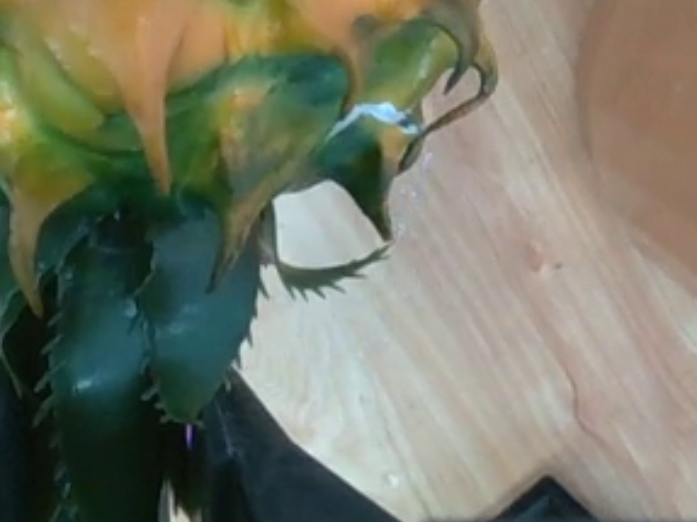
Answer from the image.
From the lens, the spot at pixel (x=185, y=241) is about 0.11 m away.
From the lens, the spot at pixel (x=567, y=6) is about 0.31 m away.
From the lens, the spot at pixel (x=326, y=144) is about 0.11 m away.
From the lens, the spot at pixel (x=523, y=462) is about 0.36 m away.
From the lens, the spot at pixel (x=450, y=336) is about 0.34 m away.
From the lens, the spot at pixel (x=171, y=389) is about 0.11 m away.
